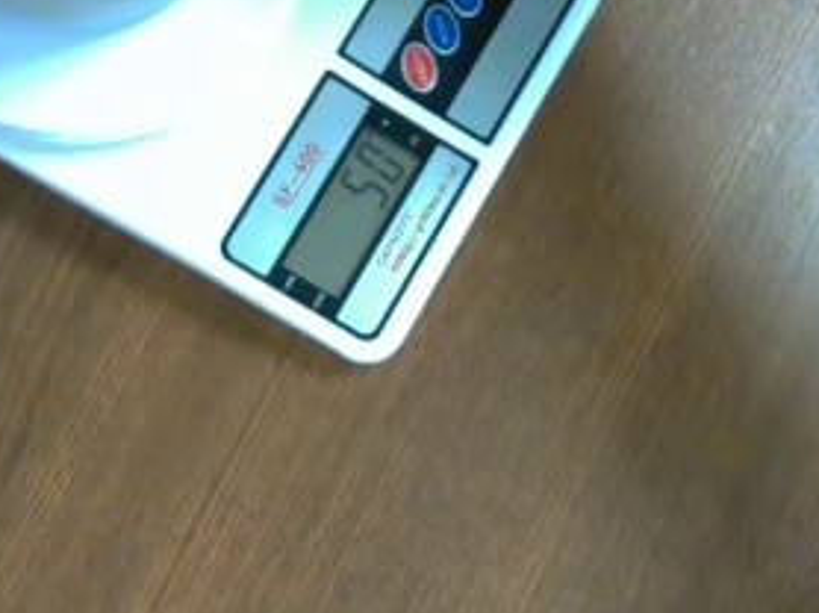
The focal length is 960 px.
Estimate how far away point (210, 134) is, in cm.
29.3
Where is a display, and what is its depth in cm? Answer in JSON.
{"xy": [381, 166], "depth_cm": 29.9}
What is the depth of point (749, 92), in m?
0.320
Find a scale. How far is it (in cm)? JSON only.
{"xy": [281, 128], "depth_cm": 29.6}
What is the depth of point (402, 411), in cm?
30.9
